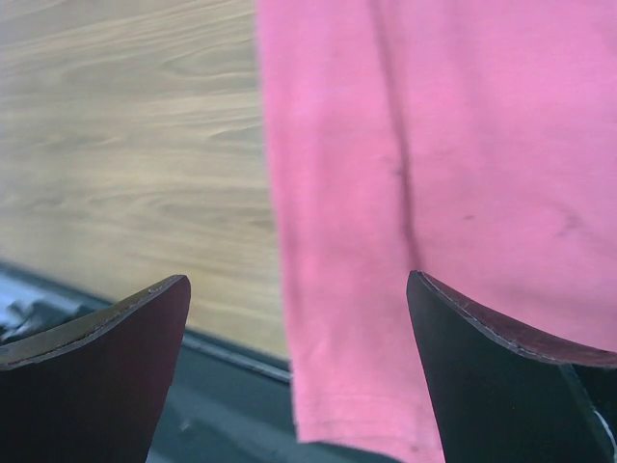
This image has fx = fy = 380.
(1) side-to-side offset of the pink t-shirt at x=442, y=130 from fingertips
No need to be exact. Tell me briefly.
Solution: Roughly 4in to the right for the pink t-shirt.
(2) How far is it, along the gripper's heading, from the fingertips to the pink t-shirt? No need to be exact. Tell me briefly.
Solution: 5in forward.
